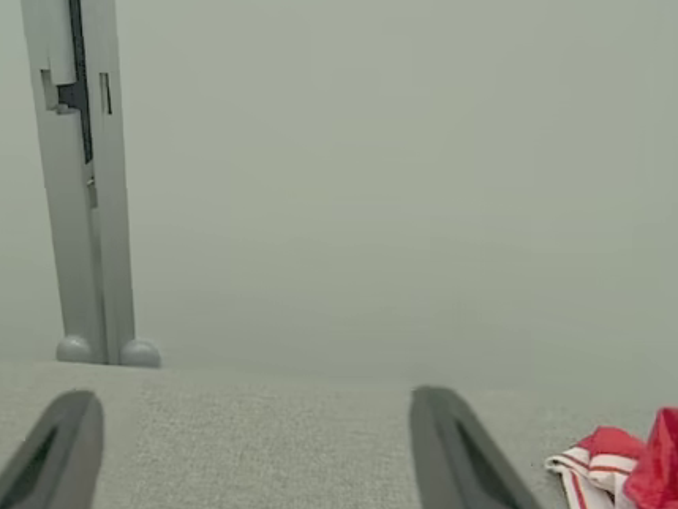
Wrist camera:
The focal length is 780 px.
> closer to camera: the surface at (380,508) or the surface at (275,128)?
The surface at (380,508).
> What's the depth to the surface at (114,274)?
Around 0.76 metres.
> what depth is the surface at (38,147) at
Around 0.71 metres.
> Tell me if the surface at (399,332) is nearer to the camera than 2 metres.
Yes.
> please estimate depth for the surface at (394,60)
Around 0.68 metres.
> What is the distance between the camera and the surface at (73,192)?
Around 0.73 metres.
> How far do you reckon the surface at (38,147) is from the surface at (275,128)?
Around 0.22 metres.
